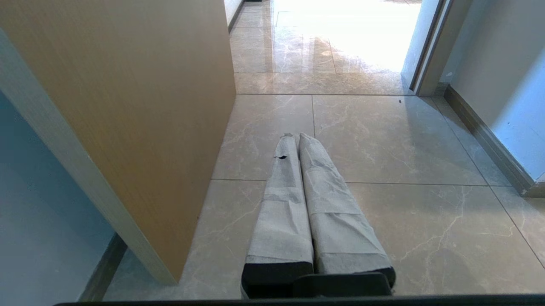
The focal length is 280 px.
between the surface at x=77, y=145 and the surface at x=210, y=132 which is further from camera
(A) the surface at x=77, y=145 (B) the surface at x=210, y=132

(B)

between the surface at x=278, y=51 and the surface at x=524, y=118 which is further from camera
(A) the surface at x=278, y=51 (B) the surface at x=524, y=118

(A)

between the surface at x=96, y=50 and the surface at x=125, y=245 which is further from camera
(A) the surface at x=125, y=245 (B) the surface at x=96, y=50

(A)

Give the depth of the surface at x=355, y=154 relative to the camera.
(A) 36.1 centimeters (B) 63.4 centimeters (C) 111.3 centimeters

(C)

